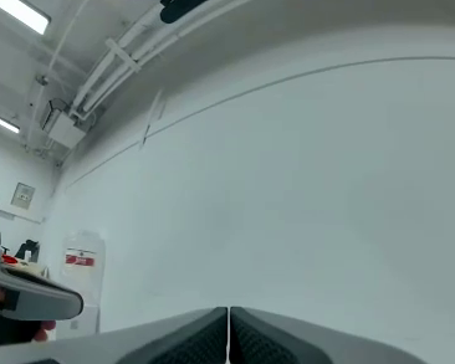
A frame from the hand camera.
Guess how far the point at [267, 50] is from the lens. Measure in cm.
Looks like 123.4 cm.
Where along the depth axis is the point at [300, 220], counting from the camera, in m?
Somewhere near 0.575 m.
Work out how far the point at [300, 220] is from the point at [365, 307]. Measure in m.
roughly 0.324 m
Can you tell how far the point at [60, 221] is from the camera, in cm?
231.6 cm or so.
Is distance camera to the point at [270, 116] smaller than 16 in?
No.
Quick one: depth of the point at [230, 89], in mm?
It's about 1116 mm away.
